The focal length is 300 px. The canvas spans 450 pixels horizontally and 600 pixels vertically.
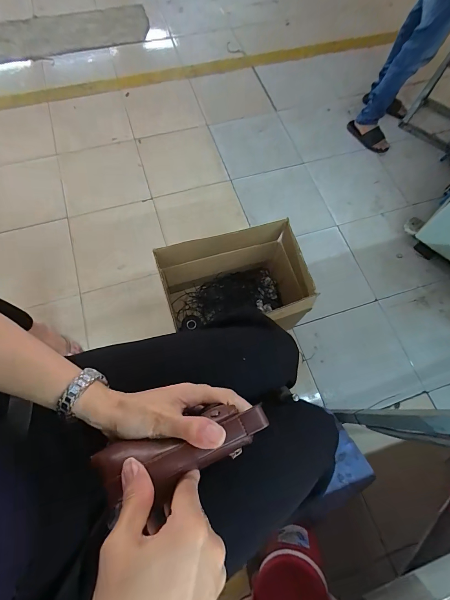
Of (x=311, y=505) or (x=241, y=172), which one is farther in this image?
(x=241, y=172)

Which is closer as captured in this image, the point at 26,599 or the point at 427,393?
the point at 26,599

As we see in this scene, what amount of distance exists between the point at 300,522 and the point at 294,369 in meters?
0.661

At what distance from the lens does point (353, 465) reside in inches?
32.97

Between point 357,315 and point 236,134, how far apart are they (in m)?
1.084

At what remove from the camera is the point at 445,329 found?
123.6cm

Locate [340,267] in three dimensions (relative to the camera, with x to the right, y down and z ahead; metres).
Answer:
(0.522, -0.146, 1.343)

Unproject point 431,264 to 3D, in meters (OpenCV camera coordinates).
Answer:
(0.913, -0.157, 1.314)

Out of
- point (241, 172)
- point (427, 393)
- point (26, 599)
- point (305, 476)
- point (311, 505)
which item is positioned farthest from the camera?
point (241, 172)

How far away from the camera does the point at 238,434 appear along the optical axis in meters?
0.247

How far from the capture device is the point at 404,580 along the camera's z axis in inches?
14.08

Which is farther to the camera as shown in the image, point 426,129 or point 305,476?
point 426,129

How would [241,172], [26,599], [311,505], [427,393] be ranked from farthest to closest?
[241,172] → [427,393] → [311,505] → [26,599]

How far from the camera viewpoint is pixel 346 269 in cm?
134.2

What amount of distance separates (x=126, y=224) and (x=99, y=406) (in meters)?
1.303

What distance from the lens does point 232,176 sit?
153.1 centimetres

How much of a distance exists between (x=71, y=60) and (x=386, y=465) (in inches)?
114.25

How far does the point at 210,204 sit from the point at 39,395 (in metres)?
1.303

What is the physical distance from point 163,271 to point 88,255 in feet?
1.760

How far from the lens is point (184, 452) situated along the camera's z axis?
245 mm

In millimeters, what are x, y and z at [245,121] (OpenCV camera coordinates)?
(107, -930, 1546)

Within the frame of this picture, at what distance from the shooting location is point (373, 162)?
4.993ft

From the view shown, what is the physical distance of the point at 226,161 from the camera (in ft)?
4.978
